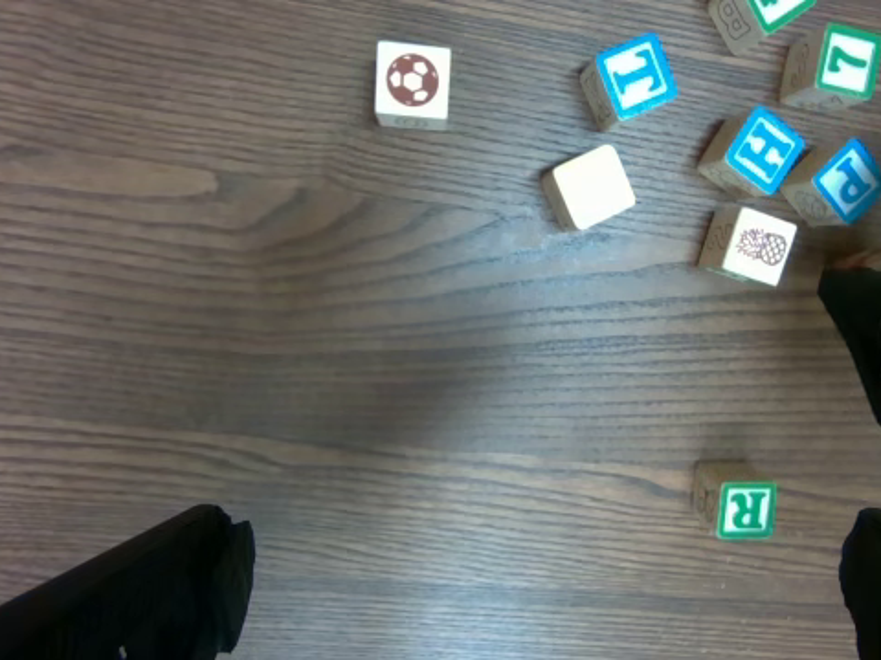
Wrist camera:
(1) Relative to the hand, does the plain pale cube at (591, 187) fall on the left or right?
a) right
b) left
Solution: a
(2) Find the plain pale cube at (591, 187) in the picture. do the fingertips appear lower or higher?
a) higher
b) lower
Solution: b
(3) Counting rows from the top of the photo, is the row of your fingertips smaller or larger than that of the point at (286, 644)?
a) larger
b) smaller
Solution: b
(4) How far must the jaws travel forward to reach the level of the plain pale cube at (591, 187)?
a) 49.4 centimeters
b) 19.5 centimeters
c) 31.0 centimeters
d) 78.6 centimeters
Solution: b
